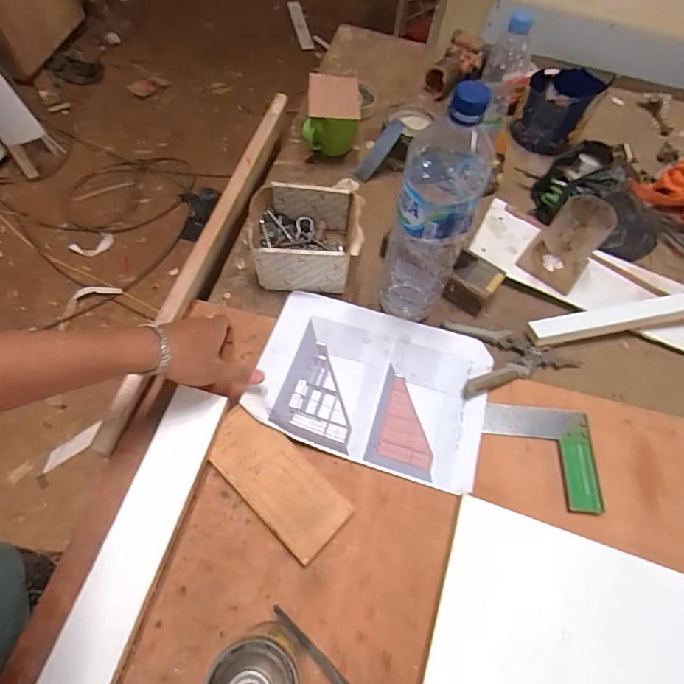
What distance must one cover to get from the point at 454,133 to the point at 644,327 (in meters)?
0.423

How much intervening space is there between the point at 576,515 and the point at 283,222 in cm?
54.6

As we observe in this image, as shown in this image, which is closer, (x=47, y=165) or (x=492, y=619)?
(x=492, y=619)

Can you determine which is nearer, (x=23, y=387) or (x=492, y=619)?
(x=23, y=387)

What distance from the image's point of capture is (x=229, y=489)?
50.3 cm

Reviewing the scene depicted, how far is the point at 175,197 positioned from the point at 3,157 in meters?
0.599

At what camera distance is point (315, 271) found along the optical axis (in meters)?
0.604

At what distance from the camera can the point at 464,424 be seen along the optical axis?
551mm

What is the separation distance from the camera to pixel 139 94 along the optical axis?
193.2cm

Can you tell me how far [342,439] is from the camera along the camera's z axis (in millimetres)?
533

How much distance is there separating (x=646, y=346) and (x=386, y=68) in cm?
75.4

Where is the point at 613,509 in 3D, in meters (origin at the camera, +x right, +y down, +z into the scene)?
(0.313, 0.193, 0.507)

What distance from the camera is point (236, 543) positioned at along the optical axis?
476 millimetres

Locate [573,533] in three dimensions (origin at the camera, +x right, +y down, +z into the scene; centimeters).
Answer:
(25.6, 21.2, 48.7)

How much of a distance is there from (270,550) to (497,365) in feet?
1.189

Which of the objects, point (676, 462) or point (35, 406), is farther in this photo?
point (35, 406)

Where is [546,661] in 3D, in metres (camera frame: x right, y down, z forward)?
(0.203, 0.317, 0.436)

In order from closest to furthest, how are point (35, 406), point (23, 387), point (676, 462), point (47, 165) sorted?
point (23, 387) < point (676, 462) < point (35, 406) < point (47, 165)

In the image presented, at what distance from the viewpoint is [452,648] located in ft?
1.433

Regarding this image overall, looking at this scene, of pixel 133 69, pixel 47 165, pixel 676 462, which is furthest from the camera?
pixel 133 69

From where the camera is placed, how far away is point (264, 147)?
720mm

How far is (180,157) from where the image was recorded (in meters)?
1.865

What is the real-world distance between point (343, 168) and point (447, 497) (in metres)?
0.565
